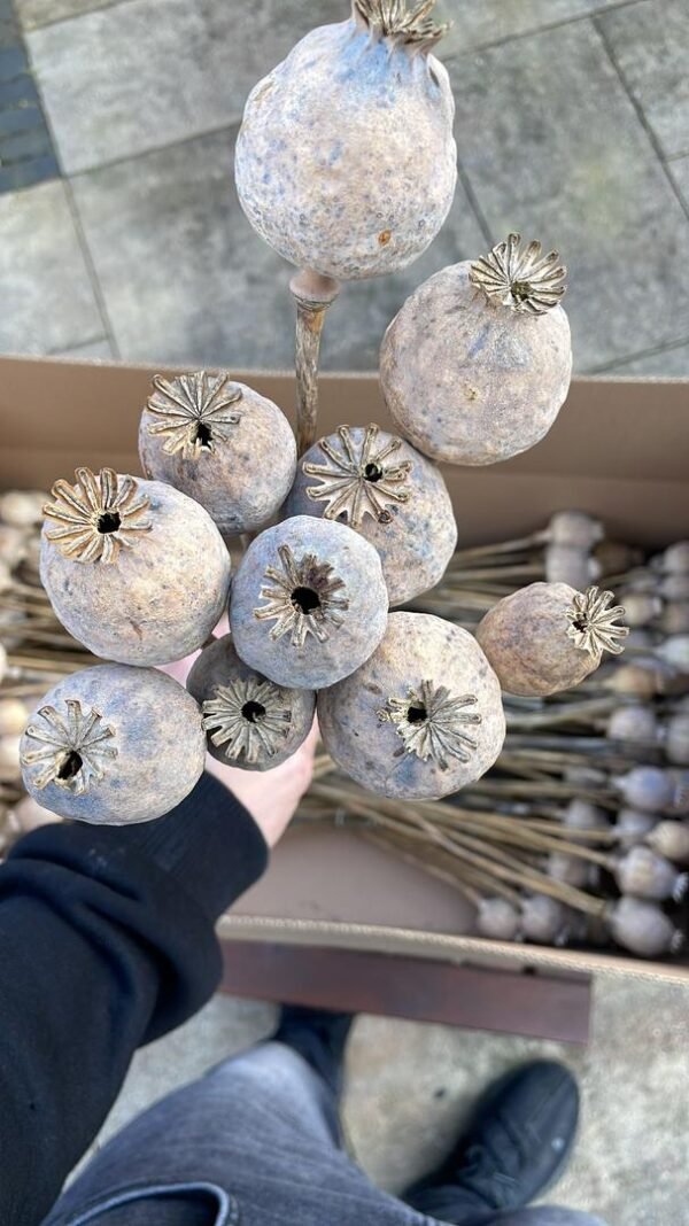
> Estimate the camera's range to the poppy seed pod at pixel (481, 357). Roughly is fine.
31 cm.
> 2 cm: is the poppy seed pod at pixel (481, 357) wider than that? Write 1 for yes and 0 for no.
1
